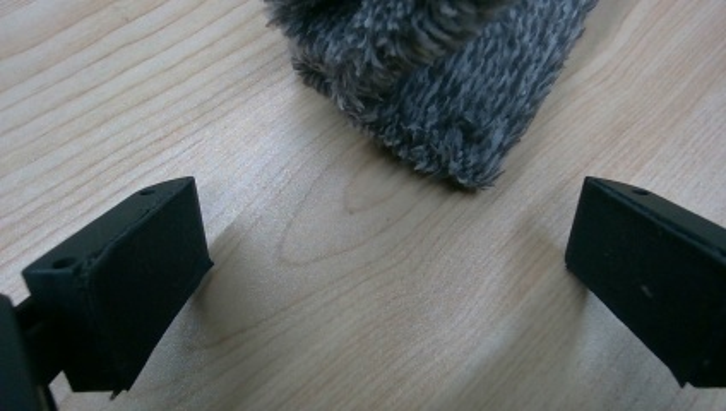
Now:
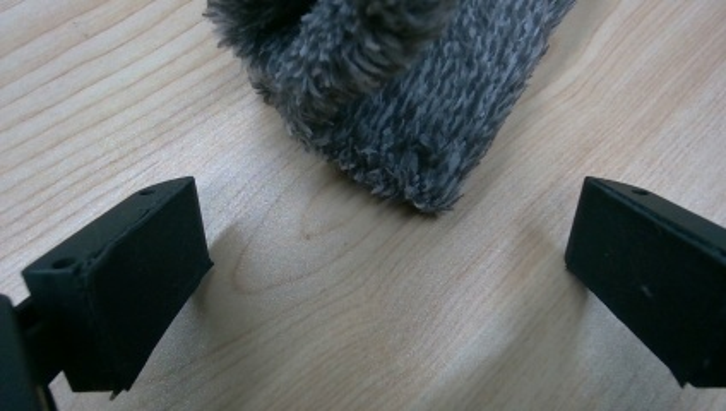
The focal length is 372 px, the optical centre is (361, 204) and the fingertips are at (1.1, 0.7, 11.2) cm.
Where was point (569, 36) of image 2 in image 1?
[600, 22]
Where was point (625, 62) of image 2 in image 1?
[655, 47]
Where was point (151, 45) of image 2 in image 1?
[191, 28]
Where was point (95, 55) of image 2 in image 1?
[136, 38]
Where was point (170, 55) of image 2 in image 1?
[209, 38]
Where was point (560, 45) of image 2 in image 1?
[592, 31]
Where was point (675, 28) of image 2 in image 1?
[703, 15]
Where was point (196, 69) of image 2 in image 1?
[235, 51]
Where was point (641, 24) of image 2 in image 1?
[670, 11]
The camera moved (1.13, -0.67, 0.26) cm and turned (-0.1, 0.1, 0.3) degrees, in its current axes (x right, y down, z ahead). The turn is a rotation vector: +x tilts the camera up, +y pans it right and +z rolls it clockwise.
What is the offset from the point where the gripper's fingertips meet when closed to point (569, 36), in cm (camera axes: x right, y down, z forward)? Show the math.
Same point in image 1: (600, 22)
Lens distortion: small
Corrected for the turn = (600, 22) rotated by (0.1, -0.1, -0.3) degrees = (598, 20)
Disparity in x = 598 - 569 = 29 px
Pixels from centre = 598 - 361 = 237 px
Depth = (focal length * move right - pixels from centre * move ahead) / disparity = (372 * 1.13 - 237 * 0.26) / 29 = (420.36 - 61.62) / 29 = 358.74 / 29 = 12.4 cm
Right of the camera = (x - centre x) * depth / focal length = (569 - 361) * 12.4 / 372 = 6.9 cm
Down from the camera = (y - centre y) * depth / focal length = (36 - 204) * 12.4 / 372 = -5.6 cm
From the fingertips = (right, down, depth) - fingertips = (6.9, -5.6, 12.4) - (1.1, 0.7, 11.2) = (5.8, -6.3, 1.2) cm
Between the fingers? no
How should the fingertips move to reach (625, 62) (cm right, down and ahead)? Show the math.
Same point in image 1: (655, 47)
Lens distortion: small
Corrected for the turn = (655, 47) rotated by (0.1, -0.1, -0.3) degrees = (653, 45)
Disparity in x = 653 - 625 = 28 px
Pixels from centre = 653 - 361 = 292 px
Depth = (focal length * move right - pixels from centre * move ahead) / disparity = (372 * 1.13 - 292 * 0.26) / 28 = (420.36 - 75.92) / 28 = 344.44 / 28 = 12.3 cm
Right of the camera ~ 8.9 cm
Down from the camera ~ -4.8 cm
From the fingertips = (right, down, depth) - fingertips = (8.9, -4.8, 12.3) - (1.1, 0.7, 11.2) = (7.8, -5.5, 1.1) cm
Between the fingers? no
